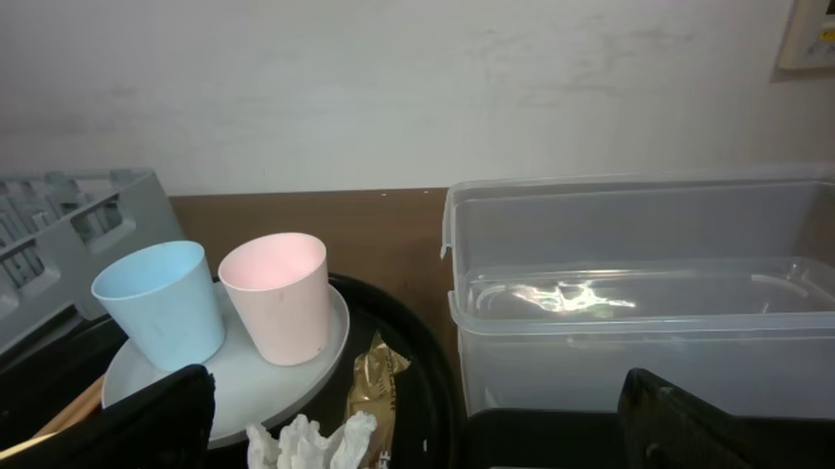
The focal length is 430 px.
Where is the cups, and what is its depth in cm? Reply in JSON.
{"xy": [278, 293], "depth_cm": 28.1}
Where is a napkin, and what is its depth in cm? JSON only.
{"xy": [307, 447], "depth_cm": 21.6}
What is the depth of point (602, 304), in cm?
36.7
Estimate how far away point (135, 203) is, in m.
0.466
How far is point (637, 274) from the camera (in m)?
0.391
